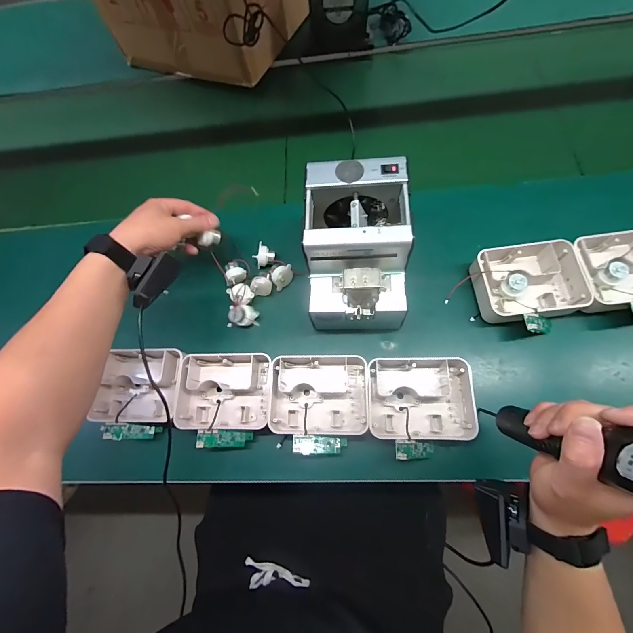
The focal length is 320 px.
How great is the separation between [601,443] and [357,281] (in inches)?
10.19

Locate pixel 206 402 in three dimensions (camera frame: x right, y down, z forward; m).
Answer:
(-0.157, 0.122, 0.459)

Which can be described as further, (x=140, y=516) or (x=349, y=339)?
(x=140, y=516)

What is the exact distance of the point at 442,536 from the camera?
0.50 meters

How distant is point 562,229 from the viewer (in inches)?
18.20

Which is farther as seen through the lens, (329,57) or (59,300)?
(329,57)

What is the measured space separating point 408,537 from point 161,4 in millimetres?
1005

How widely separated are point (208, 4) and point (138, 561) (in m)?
1.57

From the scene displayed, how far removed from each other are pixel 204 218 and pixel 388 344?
314 mm

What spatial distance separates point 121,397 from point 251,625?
0.34 m

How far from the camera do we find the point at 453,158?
1.825 ft

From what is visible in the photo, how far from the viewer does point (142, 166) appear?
692 millimetres

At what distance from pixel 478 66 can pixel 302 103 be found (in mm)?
400

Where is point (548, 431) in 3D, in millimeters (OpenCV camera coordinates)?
(194, 97, 270)

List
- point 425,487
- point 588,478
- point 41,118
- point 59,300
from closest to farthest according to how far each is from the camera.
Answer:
point 588,478 < point 59,300 < point 425,487 < point 41,118

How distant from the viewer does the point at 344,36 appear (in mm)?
700

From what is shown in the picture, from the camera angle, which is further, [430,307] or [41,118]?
[41,118]

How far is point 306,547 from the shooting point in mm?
475

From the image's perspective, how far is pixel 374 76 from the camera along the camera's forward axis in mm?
744

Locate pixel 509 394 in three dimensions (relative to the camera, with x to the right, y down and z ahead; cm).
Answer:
(25.5, 10.4, 42.8)

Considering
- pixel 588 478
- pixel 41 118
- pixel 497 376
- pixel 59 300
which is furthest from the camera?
pixel 41 118

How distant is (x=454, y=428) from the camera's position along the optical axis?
1.356 ft

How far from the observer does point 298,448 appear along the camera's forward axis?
0.40m
